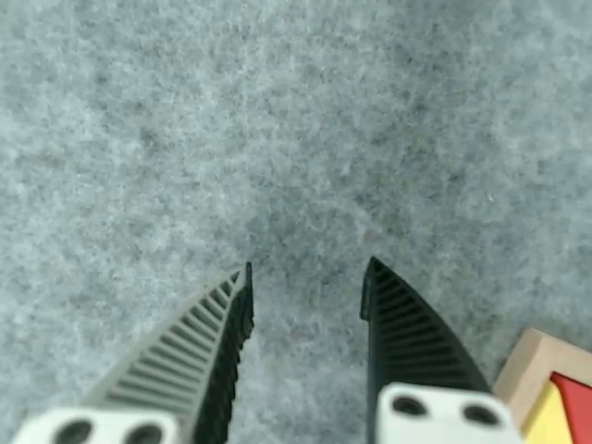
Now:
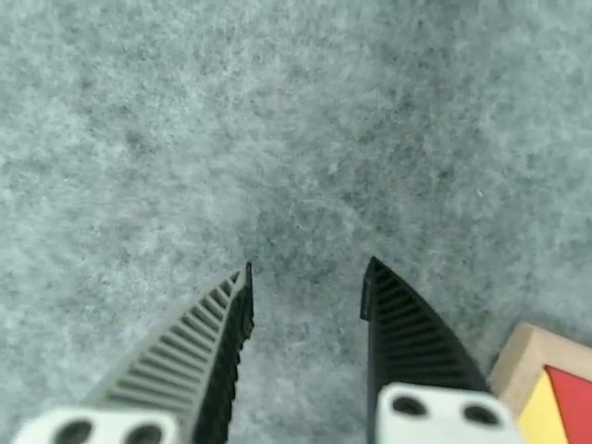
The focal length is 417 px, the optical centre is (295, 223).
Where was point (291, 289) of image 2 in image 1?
[302, 289]
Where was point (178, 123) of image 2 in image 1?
[193, 121]
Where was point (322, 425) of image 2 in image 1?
[329, 425]
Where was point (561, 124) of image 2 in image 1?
[572, 130]
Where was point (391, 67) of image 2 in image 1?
[405, 70]
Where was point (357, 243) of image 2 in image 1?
[368, 245]
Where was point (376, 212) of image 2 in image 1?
[388, 214]
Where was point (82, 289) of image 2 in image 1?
[93, 285]
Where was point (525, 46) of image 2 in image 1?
[539, 52]
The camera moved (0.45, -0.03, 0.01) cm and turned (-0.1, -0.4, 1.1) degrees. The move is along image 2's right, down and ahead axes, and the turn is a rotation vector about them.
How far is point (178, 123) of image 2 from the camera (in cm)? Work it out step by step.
Match in image 1: (193, 121)
Lens distortion: small
With the camera's turn undone = (193, 121) rotated by (0.1, 0.4, -1.1) degrees = (194, 122)
Disparity in x = 194 − 178 = 16 px
Pixels from centre = 194 − 295 = -101 px
Depth = (focal length × move right − pixels from centre × move ahead) ÷ disparity = (417 × 0.45 − (-101) × 0.01) ÷ 16 = (187.65 − (-1.01)) ÷ 16 = 188.66 ÷ 16 = 11.8 cm
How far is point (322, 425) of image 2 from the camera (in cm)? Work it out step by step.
Match in image 1: (329, 425)
Lens distortion: small
With the camera's turn undone = (329, 425) rotated by (0.1, 0.4, -1.1) degrees = (336, 424)
Disparity in x = 336 − 322 = 14 px
Pixels from centre = 336 − 295 = 41 px
Depth = (focal length × move right − pixels from centre × move ahead) ÷ disparity = (417 × 0.45 − 41 × 0.01) ÷ 14 = (187.65 − 0.41) ÷ 14 = 187.24 ÷ 14 = 13.4 cm
